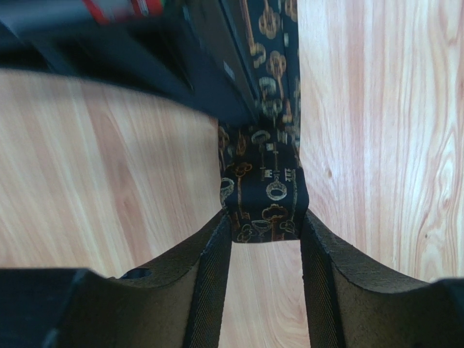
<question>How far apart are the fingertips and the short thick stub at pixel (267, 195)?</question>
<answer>2.1 cm</answer>
